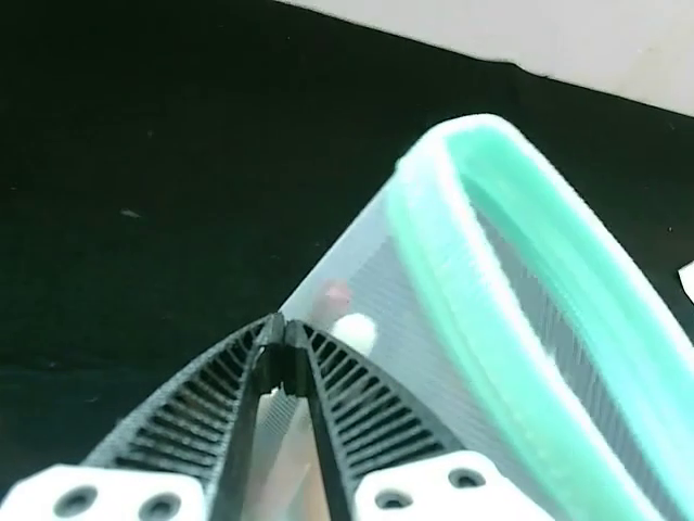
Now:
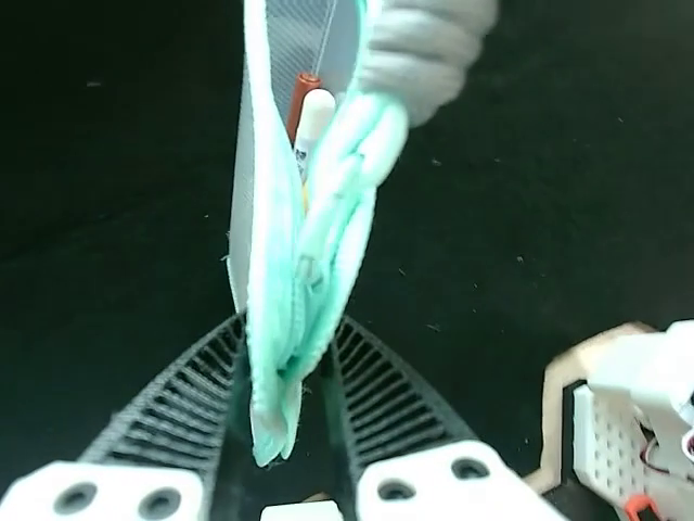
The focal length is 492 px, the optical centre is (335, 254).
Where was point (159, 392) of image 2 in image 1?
on the gripper
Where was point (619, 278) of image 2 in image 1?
out of view
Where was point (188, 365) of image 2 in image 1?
on the gripper
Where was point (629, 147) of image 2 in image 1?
out of view
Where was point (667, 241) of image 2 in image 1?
out of view
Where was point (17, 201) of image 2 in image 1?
out of view
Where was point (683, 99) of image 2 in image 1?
out of view
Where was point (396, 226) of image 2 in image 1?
hidden
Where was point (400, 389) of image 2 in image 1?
on the gripper
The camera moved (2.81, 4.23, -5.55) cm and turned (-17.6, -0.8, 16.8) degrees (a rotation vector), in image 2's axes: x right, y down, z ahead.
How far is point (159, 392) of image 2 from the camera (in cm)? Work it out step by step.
In image 1: it moves with the camera, so can't triangulate
Depth by eye: about 9.5 cm
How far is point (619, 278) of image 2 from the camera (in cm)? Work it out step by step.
In image 1: out of view, so can't triangulate
Depth by eye: about 27.9 cm
